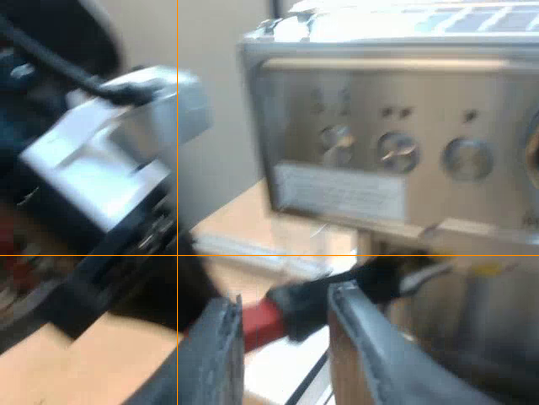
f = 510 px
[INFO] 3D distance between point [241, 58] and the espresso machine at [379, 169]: 3in
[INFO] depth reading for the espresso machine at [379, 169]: 9in
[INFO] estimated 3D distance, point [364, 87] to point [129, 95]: 4in
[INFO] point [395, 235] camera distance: 10in
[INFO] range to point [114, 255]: 9in
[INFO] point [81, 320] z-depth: 8in
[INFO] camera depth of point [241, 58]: 10in
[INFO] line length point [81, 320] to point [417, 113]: 6in
